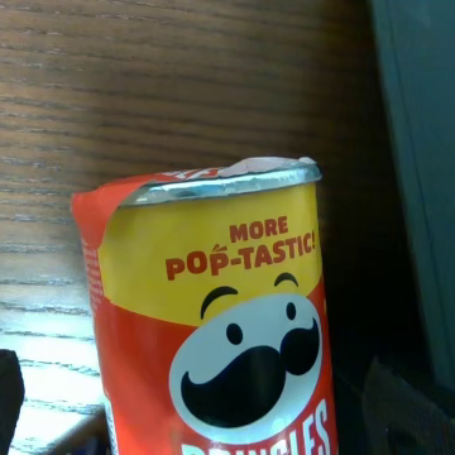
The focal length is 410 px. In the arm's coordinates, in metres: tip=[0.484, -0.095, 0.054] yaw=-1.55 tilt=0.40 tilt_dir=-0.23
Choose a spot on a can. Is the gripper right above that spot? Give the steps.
Can: at (212, 317)
Spot straight below the gripper: (185, 373)
Error right in the image ≈ 0.005 m
Error up in the image ≈ 0.015 m
Image right, in the arm's axes = (cos(yaw), sin(yaw)) = (cos(-1.55), sin(-1.55)) = (0.021, -1.000)
Image up, in the arm's axes = (-sin(yaw), cos(yaw)) = (1.000, 0.021)
Move = error right * image right + error up * image up = 0.005 * (0.021, -1.000) + 0.015 * (1.000, 0.021) = (0.015, -0.005) m
New position = tip + move = (0.484, -0.095) + (0.015, -0.005) = (0.499, -0.100) m
Distance to move = sqrt(0.015^2 + (-0.005)^2) = 0.016 m
Lined up (within 0.02 m)? 0.016 < 0.02, so yes
